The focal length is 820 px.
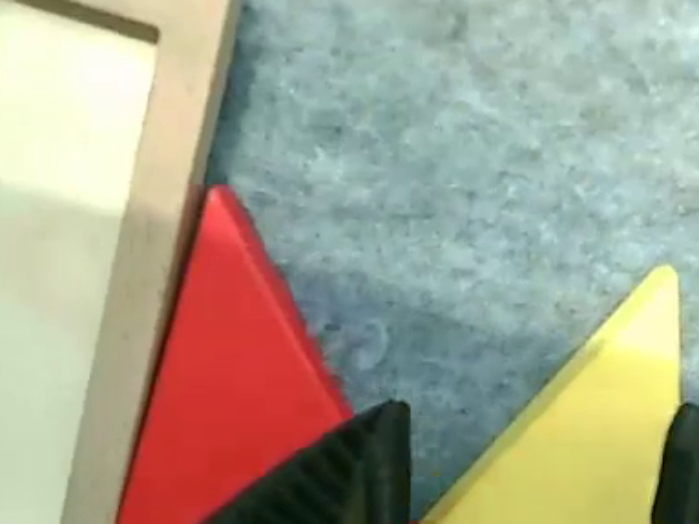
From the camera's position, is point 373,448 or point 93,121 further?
point 93,121

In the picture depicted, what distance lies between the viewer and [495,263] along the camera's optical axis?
14.6 cm

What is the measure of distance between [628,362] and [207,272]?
0.245 ft

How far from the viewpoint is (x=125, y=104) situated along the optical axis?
0.142 meters

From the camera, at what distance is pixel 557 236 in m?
0.143

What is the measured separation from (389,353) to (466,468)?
0.027 metres

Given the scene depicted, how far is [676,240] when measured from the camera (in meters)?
0.141

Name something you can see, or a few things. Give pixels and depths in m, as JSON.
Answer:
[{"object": "square wooden tray", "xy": [181, 183], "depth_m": 0.139}, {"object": "red triangle", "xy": [230, 384], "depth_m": 0.147}, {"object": "yellow triangle", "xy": [577, 481], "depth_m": 0.146}]

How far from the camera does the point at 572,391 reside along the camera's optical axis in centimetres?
14.3

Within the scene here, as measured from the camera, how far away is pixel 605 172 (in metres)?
0.140

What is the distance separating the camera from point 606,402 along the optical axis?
142 millimetres

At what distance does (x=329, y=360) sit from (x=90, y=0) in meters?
0.071

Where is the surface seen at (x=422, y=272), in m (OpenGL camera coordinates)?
(0.013, -0.002, -0.148)

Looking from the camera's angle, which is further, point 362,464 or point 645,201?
point 645,201

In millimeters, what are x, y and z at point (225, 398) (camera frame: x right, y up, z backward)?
(-21, -24, -148)

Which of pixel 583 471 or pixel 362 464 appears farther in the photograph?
pixel 583 471

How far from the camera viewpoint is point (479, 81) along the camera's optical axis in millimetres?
139

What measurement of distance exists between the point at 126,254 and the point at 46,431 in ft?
0.125
